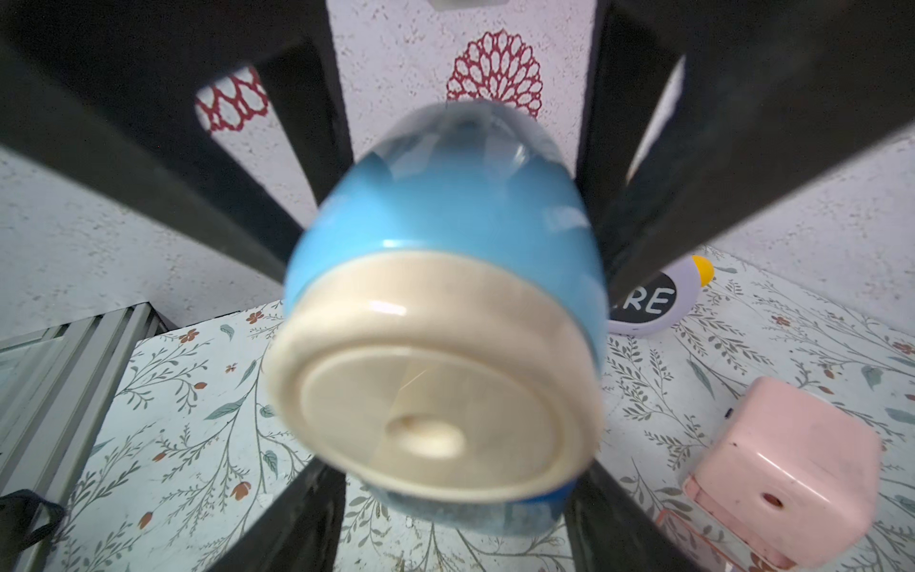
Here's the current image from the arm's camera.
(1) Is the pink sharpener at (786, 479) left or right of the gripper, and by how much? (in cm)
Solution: 15.6 right
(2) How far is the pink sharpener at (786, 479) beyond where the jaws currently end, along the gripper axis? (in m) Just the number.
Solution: 0.034
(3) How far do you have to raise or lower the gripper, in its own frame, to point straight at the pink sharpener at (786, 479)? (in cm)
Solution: 5.8 down
